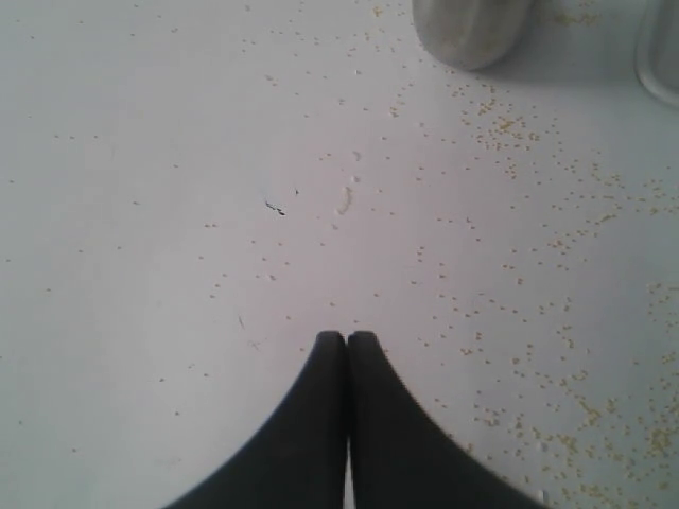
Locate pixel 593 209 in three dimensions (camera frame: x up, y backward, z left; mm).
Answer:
(13, -313, -152)

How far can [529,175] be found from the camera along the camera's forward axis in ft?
1.052

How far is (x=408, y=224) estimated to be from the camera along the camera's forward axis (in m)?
0.314

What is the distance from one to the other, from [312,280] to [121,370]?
118 mm

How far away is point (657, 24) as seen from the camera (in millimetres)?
342

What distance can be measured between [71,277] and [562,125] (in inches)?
12.32

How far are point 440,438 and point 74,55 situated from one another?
37.3 cm

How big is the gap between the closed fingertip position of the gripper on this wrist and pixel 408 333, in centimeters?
18.2

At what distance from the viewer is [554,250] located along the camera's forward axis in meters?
0.306

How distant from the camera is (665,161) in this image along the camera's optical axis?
0.321m

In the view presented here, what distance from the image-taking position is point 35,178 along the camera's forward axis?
0.331m

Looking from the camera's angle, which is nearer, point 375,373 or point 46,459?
point 375,373

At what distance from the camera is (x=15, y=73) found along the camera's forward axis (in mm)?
355

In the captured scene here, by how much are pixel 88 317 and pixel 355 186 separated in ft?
0.572

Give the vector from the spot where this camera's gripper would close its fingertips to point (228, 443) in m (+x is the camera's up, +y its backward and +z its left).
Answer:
(-0.082, -0.162, 0.060)

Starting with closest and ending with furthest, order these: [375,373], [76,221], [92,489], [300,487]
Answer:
[300,487] → [375,373] → [92,489] → [76,221]

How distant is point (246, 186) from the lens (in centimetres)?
32.5

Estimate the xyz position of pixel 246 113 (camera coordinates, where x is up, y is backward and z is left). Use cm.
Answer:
(7.6, -34.0, 5.9)

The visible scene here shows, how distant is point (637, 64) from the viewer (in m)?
0.338

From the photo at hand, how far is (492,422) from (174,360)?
177mm

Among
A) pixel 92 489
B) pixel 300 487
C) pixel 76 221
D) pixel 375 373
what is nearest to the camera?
pixel 300 487

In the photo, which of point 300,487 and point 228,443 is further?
point 228,443

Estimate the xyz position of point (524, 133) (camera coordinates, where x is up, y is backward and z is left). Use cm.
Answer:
(6.1, -32.9, -11.7)

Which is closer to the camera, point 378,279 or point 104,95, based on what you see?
point 378,279

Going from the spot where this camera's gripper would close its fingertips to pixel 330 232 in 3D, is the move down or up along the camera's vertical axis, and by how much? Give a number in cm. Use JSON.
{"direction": "up", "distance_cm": 3.1}

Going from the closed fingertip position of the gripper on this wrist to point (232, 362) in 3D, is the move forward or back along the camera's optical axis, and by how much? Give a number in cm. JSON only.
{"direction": "forward", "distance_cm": 17.5}

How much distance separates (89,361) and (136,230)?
0.079 metres
